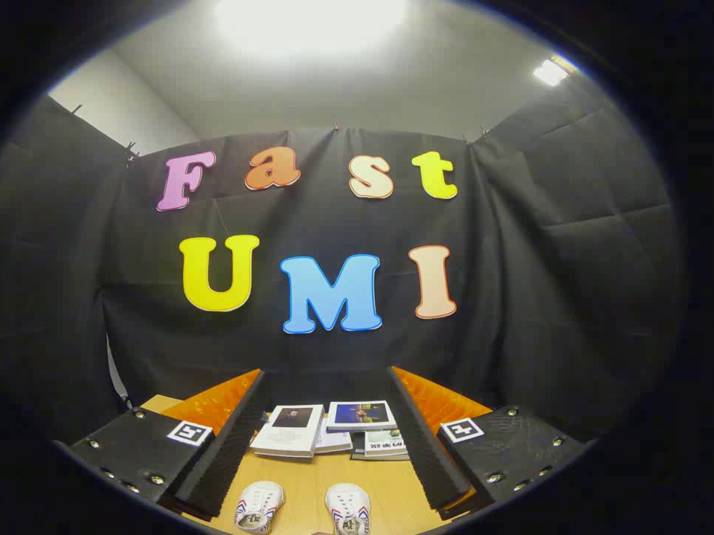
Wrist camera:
camera-nearest of the spot at [476, 217] and the spot at [297, 95]	The spot at [476, 217].
the spot at [210, 225] camera depth	850 mm.
deeper of the spot at [345, 344] and the spot at [352, 123]	The spot at [352, 123].
estimated depth of the spot at [320, 334]	817 mm.
the spot at [150, 242] camera depth	804 mm.
